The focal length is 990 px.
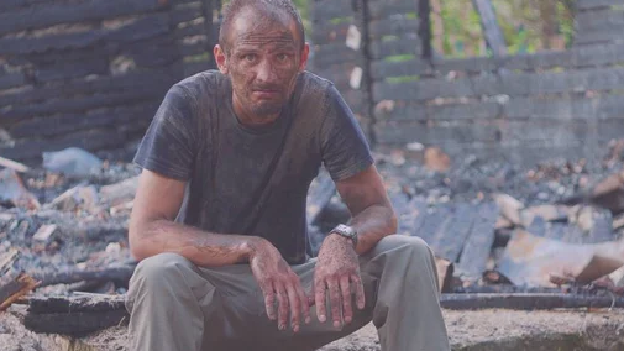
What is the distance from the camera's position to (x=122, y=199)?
8359 millimetres

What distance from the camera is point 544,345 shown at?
4.30 m

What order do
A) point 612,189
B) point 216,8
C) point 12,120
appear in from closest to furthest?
point 612,189 < point 12,120 < point 216,8

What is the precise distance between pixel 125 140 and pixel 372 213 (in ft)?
28.3

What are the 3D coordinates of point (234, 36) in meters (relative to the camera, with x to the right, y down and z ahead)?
(-0.26, -0.47, 3.36)

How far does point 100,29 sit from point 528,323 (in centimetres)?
805

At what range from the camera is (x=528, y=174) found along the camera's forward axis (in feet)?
31.9

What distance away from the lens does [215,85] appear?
349 cm

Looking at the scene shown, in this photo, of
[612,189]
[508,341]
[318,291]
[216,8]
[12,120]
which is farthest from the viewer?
[216,8]

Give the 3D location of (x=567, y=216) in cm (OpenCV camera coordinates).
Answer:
(205, 33, 789)

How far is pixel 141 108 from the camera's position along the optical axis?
1168 cm

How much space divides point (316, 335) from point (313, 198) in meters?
4.63

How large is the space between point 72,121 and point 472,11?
10.9 m

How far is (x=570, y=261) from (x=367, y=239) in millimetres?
3206

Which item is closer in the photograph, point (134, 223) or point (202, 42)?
point (134, 223)

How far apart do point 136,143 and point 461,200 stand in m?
4.40

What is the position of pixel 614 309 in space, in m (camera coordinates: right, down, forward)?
(1.44, 0.64, 4.68)

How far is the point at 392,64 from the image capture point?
1175 cm

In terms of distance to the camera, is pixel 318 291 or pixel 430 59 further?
pixel 430 59

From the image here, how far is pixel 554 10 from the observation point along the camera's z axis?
17.6 metres

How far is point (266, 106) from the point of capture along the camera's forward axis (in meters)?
3.33

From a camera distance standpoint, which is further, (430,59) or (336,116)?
(430,59)

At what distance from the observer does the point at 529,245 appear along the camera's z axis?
22.3 feet
